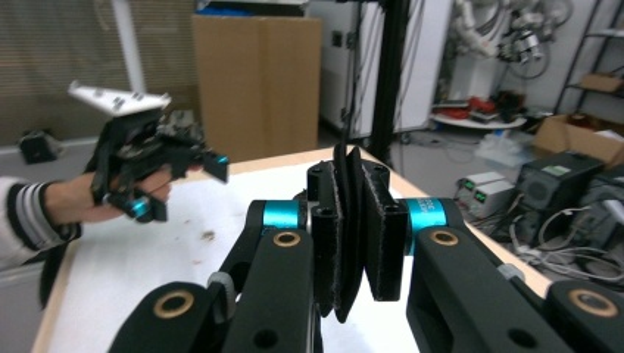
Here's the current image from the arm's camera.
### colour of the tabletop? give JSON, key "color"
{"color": "white"}

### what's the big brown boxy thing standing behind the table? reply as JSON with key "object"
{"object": "cardboard box"}

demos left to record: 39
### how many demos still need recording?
There are 39 demos left to record.

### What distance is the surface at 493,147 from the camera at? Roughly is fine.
8 ft

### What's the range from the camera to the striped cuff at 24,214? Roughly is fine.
1 ft

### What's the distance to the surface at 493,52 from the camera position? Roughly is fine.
8 ft

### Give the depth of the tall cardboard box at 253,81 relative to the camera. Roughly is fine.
6 ft

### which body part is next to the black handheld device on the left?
a person's hand

